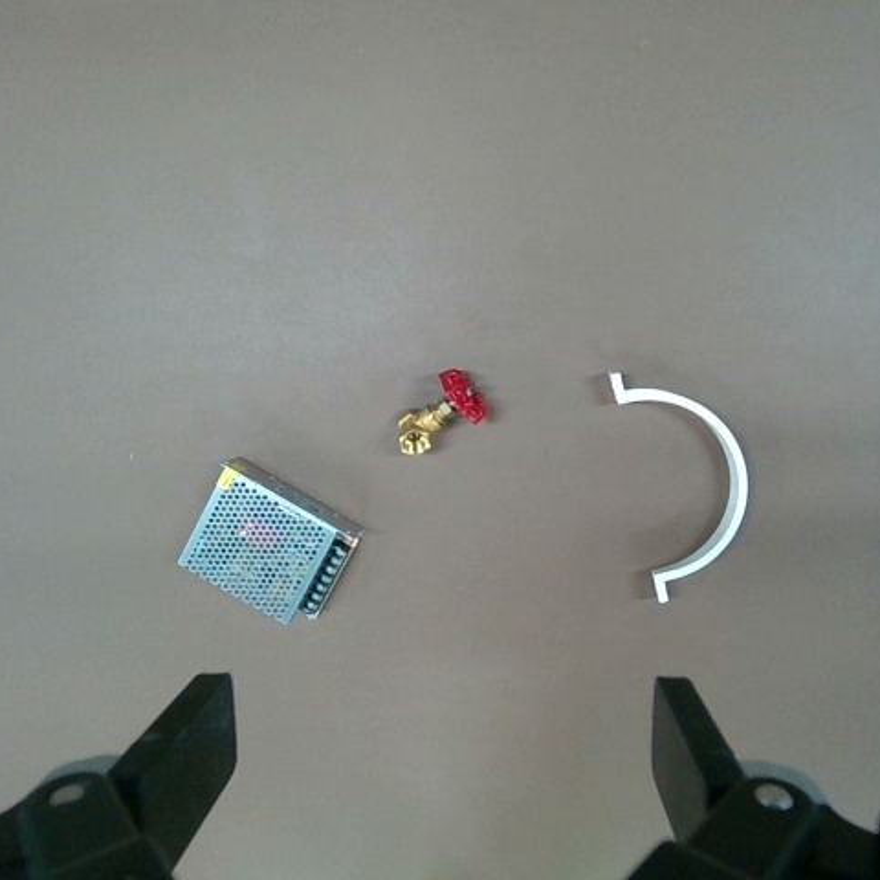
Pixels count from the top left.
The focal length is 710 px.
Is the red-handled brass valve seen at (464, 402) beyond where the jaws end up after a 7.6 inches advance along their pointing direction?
yes
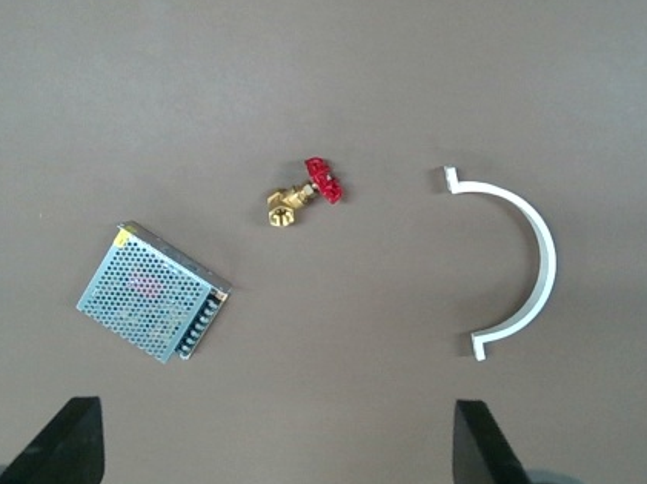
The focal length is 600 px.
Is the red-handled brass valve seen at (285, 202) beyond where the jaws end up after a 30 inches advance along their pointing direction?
no
